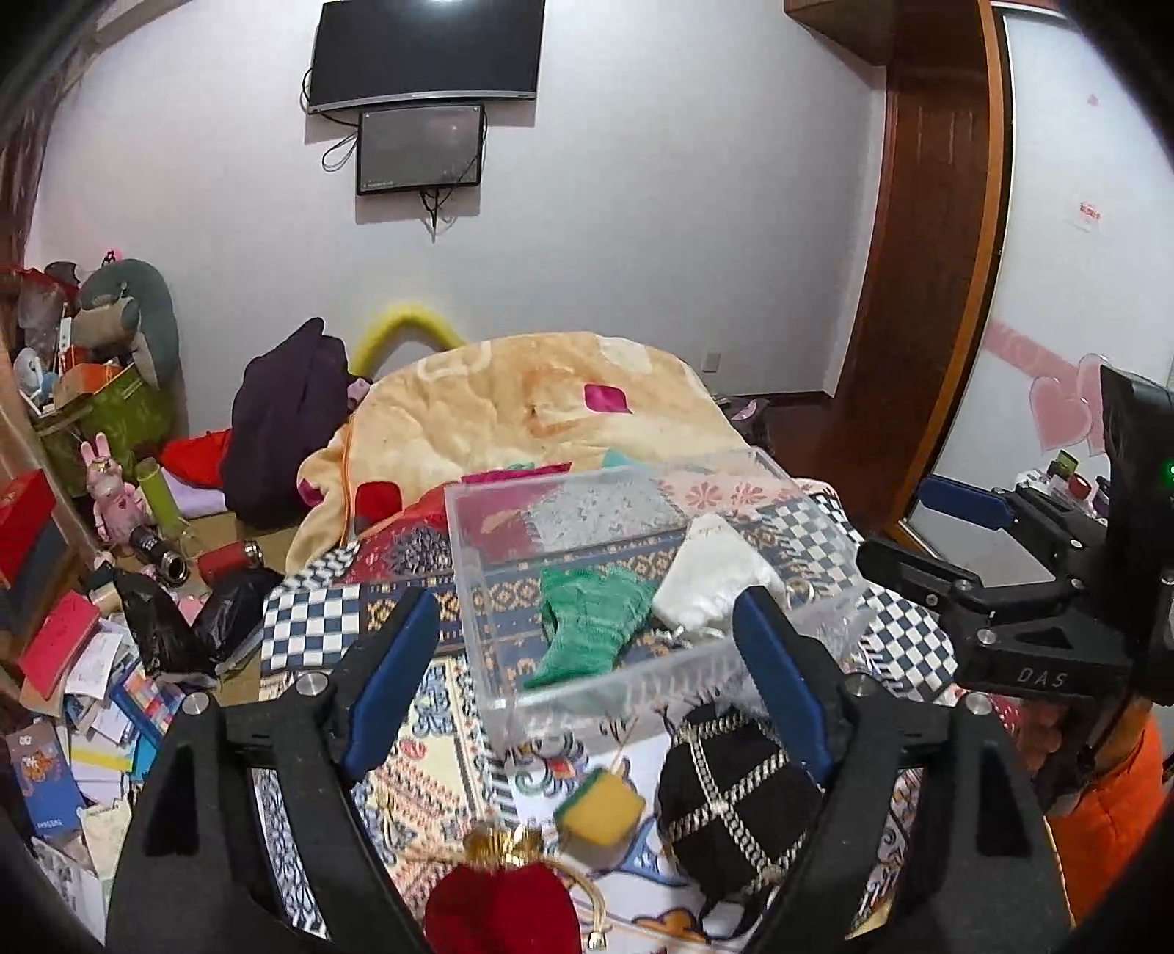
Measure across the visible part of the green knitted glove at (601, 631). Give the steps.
Real size: about 6.1 cm
Endpoints: (542, 621), (635, 637)
Size in pixels = sqrt((635 - 542)^2 + (637 - 621)^2) = 94 px
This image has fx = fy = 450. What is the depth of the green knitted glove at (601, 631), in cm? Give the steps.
Depth = focal length * real size / size in pixels = 450 * 6.1 / 94 = 29.2 cm
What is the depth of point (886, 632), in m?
0.298
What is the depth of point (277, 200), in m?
0.997
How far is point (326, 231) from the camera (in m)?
1.131
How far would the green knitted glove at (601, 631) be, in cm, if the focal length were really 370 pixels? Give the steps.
Depth = focal length * real size / size in pixels = 370 * 6.1 / 94 = 24.0 cm
